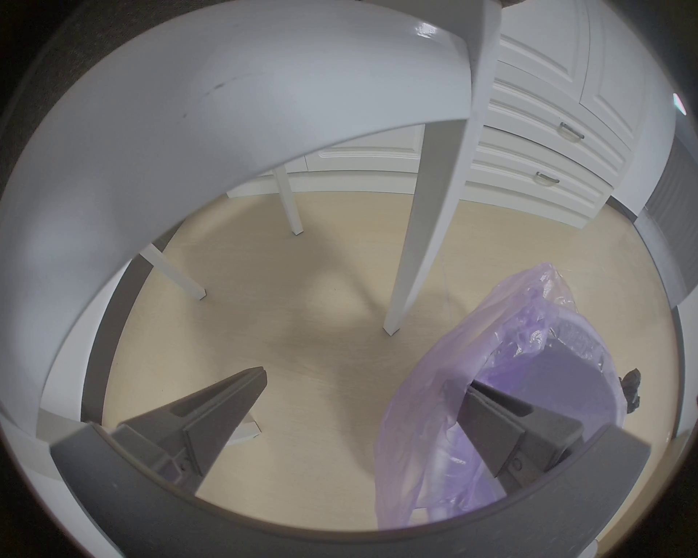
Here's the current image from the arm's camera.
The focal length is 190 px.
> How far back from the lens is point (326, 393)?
305 millimetres
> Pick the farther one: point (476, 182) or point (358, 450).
point (476, 182)
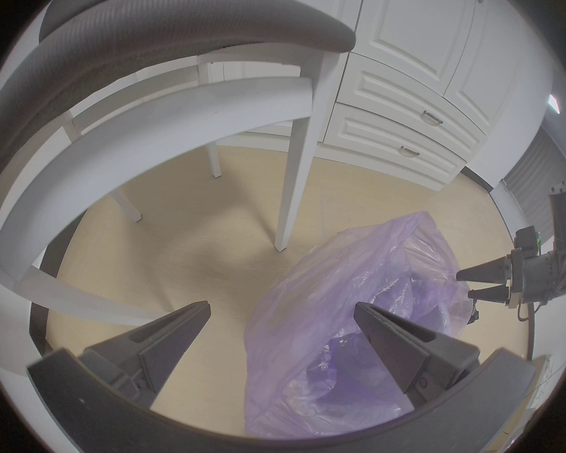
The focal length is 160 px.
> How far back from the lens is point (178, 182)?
530 millimetres
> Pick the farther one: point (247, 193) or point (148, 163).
point (247, 193)
